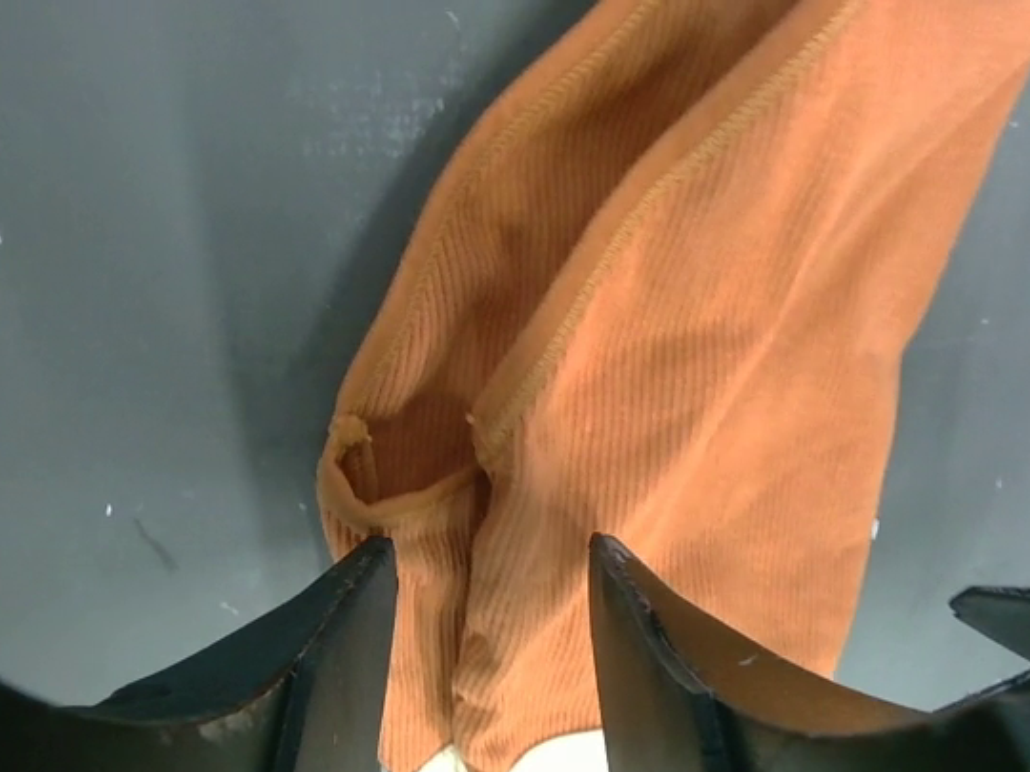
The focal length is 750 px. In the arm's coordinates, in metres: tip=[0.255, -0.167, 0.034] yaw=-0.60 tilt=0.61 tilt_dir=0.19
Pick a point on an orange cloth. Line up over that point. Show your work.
Orange cloth: at (676, 256)
Spot straight below the gripper: (489, 554)
Error right in the picture ≈ 0.035 m
Error up in the picture ≈ 0.057 m
Picture right, in the arm's axes = (cos(yaw), sin(yaw)) = (cos(-0.60), sin(-0.60)) = (0.825, -0.565)
Picture up, in the arm's axes = (-sin(yaw), cos(yaw)) = (0.565, 0.825)
Move = error right * picture right + error up * picture up = 0.035 * (0.825, -0.565) + 0.057 * (0.565, 0.825) = (0.061, 0.027) m
New position = tip + move = (0.255, -0.167) + (0.061, 0.027) = (0.316, -0.140) m
Distance to move = sqrt(0.061^2 + 0.027^2) = 0.067 m
Lined up before moving (within 0.02 m)? 0.067 >= 0.02, so no
